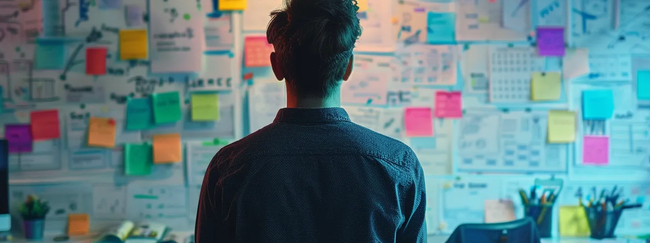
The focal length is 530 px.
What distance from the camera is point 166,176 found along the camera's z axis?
2.55 m

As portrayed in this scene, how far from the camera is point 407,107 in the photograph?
2563 mm

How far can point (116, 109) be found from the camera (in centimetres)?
252

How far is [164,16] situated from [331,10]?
5.85ft

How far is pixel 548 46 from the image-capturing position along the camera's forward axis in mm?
2556

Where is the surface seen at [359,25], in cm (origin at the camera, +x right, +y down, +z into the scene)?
(6, -18, 99)

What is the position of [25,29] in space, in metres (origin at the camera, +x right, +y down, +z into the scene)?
(-1.42, -0.44, 2.50)

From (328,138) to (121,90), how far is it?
1.85 meters

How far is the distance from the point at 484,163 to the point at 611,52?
0.80 meters

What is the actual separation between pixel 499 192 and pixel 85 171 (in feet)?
6.52

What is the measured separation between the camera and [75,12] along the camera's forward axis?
250 cm

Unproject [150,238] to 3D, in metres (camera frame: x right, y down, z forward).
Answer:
(-0.78, 0.52, 2.39)

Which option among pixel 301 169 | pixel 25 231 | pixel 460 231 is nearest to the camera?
pixel 301 169

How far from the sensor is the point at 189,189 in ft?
8.39

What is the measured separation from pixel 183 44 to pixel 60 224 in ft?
3.42

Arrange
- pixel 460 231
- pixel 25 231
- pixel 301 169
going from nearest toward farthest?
pixel 301 169, pixel 460 231, pixel 25 231

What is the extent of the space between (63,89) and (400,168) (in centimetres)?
208

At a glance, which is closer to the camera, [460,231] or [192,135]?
[460,231]

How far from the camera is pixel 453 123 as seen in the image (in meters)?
2.57

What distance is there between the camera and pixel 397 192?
0.98 meters

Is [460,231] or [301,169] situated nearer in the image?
[301,169]

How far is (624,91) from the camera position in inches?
101
